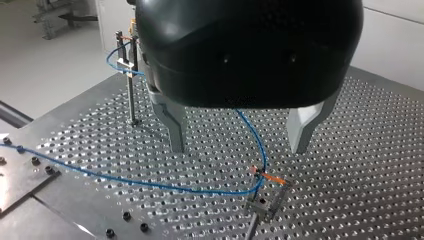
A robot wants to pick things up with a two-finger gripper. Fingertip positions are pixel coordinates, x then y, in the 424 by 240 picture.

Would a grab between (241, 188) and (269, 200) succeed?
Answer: No

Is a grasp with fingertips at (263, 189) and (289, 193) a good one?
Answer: Yes

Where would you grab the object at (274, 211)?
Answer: [[262, 188], [294, 198]]

